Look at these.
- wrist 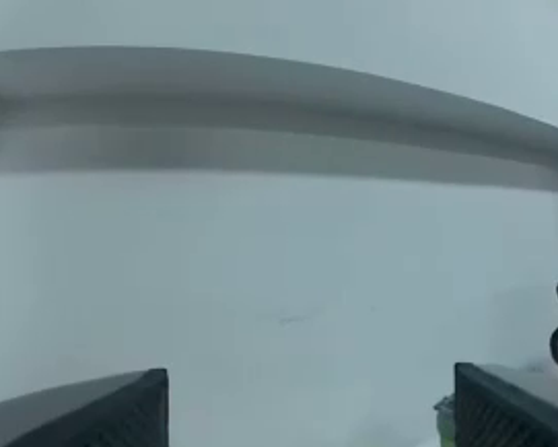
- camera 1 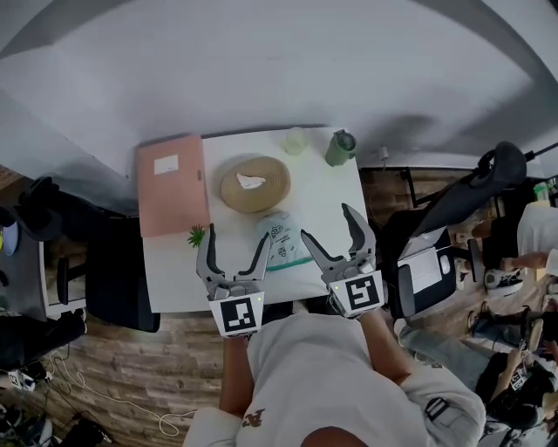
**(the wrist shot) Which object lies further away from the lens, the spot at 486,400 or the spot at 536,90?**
The spot at 536,90

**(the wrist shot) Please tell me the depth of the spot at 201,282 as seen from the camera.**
557 mm

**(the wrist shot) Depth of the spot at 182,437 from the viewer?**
494 mm

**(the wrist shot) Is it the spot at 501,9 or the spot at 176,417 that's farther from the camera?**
The spot at 501,9

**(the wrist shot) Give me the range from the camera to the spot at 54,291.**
501 mm

